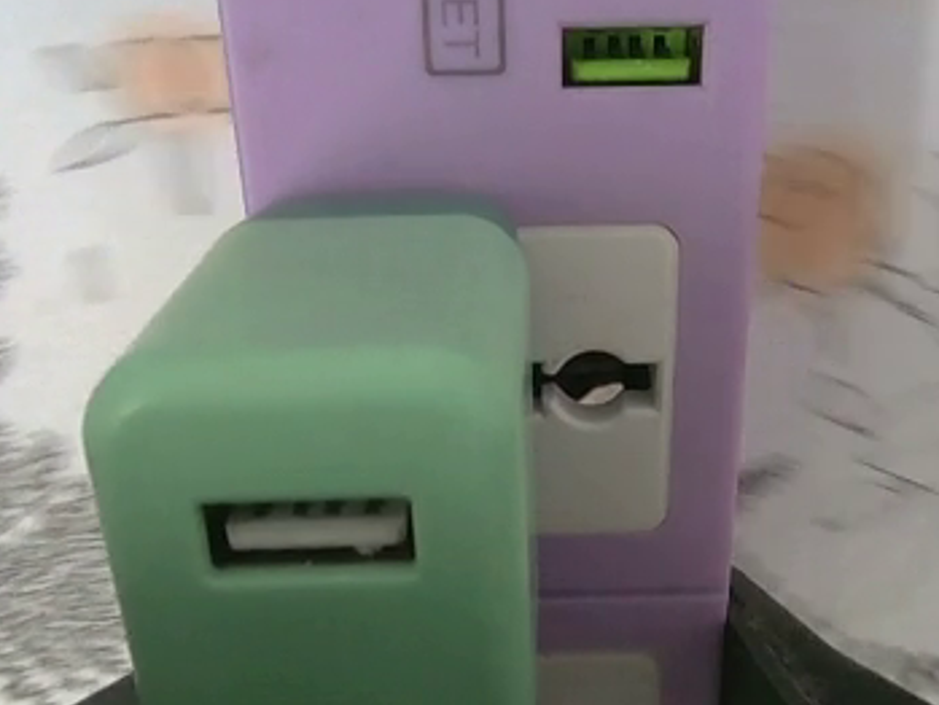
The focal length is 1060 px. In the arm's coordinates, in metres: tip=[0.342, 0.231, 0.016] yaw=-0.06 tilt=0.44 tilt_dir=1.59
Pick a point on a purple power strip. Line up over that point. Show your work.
Purple power strip: pixel (402, 1)
Where the gripper would land: (523, 583)
Gap right in the picture: about -0.010 m
Gap up in the picture: about 0.076 m
Picture right, in the arm's axes = (cos(yaw), sin(yaw)) = (cos(-0.06), sin(-0.06)) = (0.998, -0.060)
Picture up, in the arm's axes = (-sin(yaw), cos(yaw)) = (0.060, 0.998)
Move = gap right * picture right + gap up * picture up = -0.010 * (0.998, -0.060) + 0.076 * (0.060, 0.998) = (-0.005, 0.076) m
Target = tip + move = (0.342, 0.231) + (-0.005, 0.076) = (0.337, 0.307) m
Distance to move = sqrt((-0.005)^2 + 0.076^2) = 0.076 m
Lined up before the move (within 0.02 m)? 0.076 >= 0.02, so no
